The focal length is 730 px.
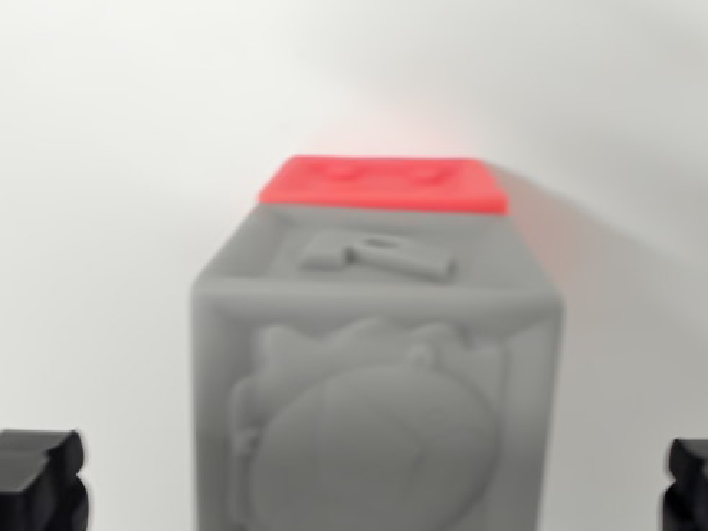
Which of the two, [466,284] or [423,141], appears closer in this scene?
[466,284]

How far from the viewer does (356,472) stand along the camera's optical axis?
4.42 inches

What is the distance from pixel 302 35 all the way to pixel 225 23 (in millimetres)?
20

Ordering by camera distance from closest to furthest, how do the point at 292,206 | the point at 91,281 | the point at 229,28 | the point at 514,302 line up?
the point at 514,302 < the point at 292,206 < the point at 229,28 < the point at 91,281

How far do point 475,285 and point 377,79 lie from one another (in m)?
0.10

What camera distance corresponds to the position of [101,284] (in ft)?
0.71

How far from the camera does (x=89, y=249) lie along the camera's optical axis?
213mm

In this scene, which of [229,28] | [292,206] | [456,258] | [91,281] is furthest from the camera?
[91,281]

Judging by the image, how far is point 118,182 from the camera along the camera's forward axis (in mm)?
207

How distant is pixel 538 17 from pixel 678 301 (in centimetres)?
9.1

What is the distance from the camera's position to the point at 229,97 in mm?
199

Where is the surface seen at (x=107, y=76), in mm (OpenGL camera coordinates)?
(-66, 50, -200)

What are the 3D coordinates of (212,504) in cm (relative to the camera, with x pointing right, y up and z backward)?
(-2.2, -3.7, -11.6)

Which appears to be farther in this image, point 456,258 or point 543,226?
point 543,226

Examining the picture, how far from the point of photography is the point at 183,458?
231 mm

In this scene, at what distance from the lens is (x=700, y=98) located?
0.19 meters

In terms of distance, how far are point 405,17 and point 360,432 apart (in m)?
0.12

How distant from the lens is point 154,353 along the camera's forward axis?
0.22m

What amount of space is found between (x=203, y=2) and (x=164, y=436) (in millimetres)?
128

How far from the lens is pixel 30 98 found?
0.20 m

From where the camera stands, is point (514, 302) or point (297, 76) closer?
point (514, 302)

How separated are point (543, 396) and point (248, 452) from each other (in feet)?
0.15

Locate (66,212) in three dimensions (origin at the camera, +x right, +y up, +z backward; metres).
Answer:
(-0.081, 0.015, -0.211)
